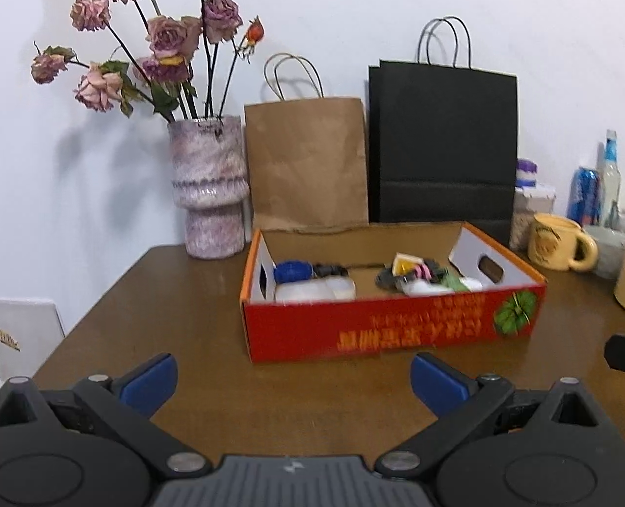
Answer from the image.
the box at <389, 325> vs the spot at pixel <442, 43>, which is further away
the spot at pixel <442, 43>
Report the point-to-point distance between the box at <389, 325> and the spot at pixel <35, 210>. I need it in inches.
32.9 inches
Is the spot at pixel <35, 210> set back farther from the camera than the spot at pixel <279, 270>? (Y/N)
Y
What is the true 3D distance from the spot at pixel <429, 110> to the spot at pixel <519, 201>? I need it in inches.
9.5 inches
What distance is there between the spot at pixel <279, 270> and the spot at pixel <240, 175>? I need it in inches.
7.5 inches
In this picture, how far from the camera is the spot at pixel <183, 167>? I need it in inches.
21.8 inches
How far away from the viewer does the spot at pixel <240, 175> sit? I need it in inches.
23.7 inches
